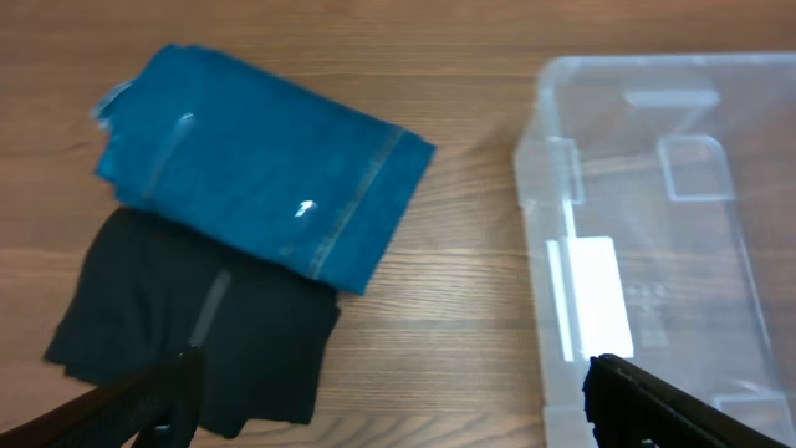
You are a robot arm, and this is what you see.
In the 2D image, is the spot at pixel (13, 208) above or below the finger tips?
above

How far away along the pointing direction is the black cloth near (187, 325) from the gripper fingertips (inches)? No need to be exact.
9 inches

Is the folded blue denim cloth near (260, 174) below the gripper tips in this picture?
no

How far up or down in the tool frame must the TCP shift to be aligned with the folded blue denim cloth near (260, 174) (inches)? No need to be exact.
2 inches down

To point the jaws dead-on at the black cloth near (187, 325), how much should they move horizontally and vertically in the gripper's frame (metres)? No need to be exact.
0.19 metres left; 0.17 metres down

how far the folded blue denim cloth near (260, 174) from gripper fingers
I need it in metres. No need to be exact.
0.33 metres

